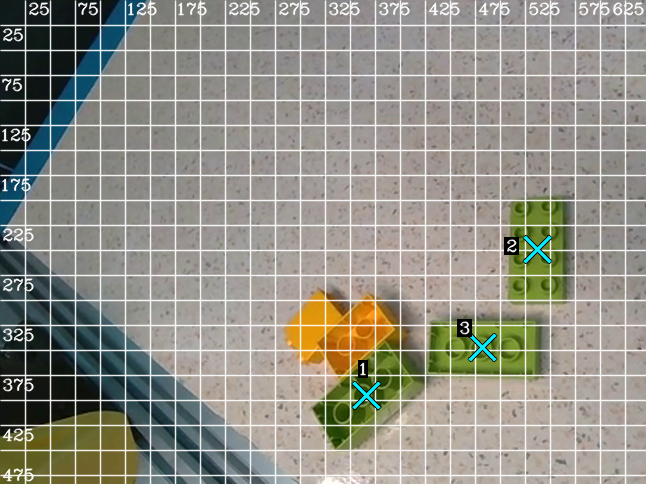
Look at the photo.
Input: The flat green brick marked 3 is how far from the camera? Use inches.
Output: About 12.6 in.
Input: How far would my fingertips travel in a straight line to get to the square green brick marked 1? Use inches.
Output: Estimated at 10.0 in.
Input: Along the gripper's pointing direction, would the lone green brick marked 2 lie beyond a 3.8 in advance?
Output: Yes.
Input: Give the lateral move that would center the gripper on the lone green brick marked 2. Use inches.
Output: From here, 3.1 in right.
